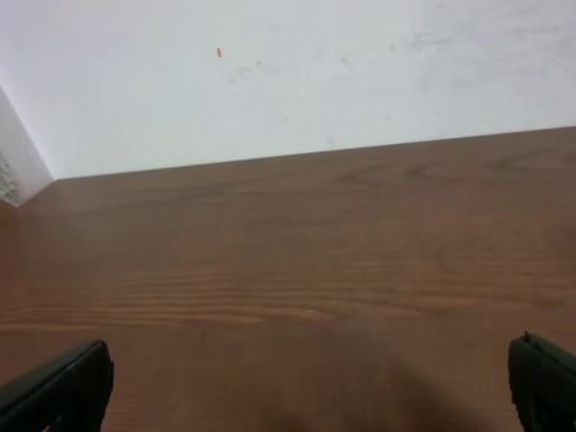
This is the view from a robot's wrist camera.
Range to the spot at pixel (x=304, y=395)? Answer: Somewhere near 26.7 centimeters.
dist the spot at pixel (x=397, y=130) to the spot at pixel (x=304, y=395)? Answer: roughly 42.1 centimeters
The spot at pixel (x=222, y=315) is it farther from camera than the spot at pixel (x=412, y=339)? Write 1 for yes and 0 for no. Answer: 1
